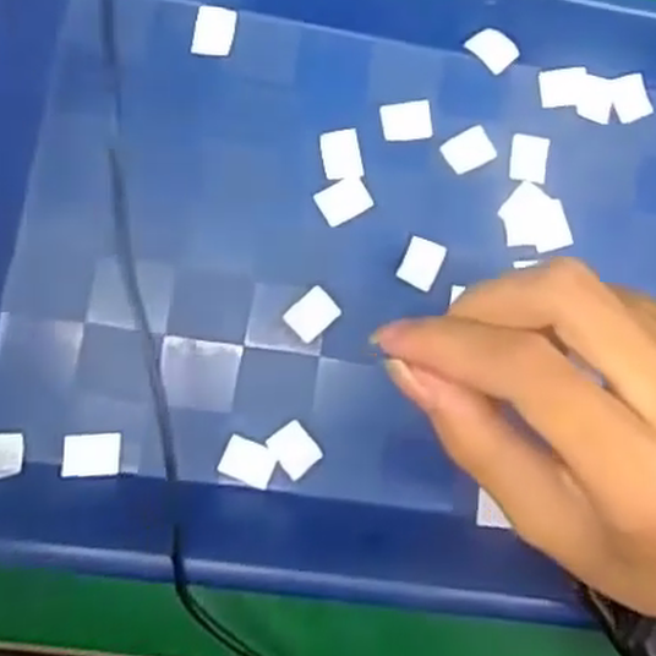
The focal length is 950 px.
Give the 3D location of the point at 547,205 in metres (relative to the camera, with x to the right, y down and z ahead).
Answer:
(0.094, -0.052, 0.395)

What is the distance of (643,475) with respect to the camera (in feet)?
0.748

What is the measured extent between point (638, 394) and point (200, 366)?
0.207m

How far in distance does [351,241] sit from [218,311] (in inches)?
2.38

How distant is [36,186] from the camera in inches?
15.63

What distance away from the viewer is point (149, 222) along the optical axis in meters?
0.399

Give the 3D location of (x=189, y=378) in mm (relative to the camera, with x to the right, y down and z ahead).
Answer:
(-54, 19, 398)

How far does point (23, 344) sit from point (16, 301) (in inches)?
0.67

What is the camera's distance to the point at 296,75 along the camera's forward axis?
1.310ft

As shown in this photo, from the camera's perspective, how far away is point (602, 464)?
9.07 inches

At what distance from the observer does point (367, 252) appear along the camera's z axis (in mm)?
396

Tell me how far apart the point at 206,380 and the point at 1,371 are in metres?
0.076

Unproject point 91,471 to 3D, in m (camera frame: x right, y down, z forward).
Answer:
(-0.089, 0.054, 0.398)

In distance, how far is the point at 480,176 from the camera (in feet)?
1.298

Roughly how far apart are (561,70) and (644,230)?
0.263 feet

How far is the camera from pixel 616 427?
0.228 m

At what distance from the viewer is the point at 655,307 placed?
0.263 m

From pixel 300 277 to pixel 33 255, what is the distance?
0.104m
